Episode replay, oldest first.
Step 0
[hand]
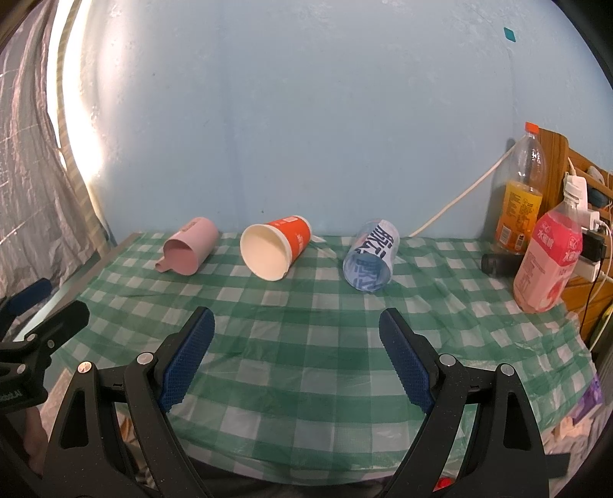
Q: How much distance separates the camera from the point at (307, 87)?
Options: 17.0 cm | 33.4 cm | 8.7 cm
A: 33.4 cm
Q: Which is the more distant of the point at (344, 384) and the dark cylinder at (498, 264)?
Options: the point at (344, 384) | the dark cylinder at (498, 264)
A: the dark cylinder at (498, 264)
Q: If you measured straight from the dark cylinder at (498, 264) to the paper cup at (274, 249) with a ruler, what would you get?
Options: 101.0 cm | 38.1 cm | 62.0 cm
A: 38.1 cm
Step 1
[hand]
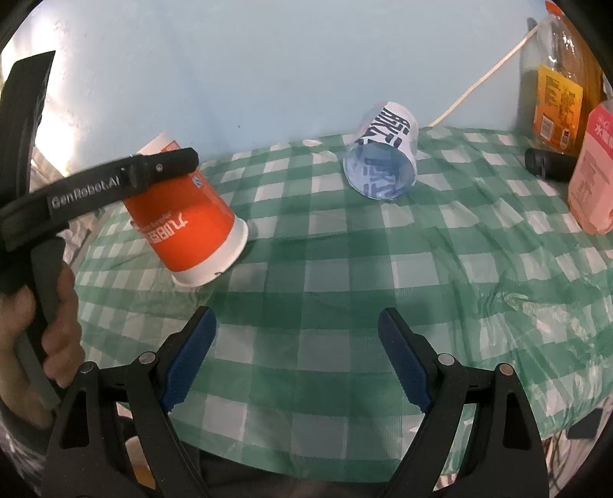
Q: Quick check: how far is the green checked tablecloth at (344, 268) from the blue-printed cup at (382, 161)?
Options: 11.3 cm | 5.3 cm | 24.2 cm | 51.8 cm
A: 11.3 cm
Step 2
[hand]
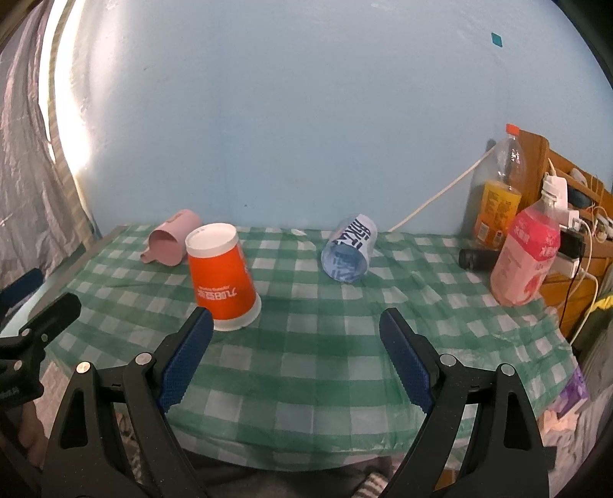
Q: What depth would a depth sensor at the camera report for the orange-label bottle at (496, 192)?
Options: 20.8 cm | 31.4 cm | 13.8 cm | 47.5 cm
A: 31.4 cm
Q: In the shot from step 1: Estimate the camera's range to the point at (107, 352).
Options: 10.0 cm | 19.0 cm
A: 19.0 cm
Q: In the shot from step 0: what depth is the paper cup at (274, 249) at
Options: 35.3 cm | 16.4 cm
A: 35.3 cm
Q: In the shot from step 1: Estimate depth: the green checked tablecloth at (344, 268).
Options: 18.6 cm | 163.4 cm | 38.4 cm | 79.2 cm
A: 18.6 cm
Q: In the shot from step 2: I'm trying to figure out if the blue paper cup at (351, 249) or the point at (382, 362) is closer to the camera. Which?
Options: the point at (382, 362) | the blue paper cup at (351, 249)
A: the point at (382, 362)
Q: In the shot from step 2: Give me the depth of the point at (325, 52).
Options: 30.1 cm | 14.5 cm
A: 30.1 cm
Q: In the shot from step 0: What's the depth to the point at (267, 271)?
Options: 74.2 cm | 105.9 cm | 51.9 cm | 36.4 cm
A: 36.4 cm
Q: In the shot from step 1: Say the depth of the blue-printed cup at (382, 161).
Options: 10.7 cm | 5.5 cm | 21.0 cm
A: 21.0 cm
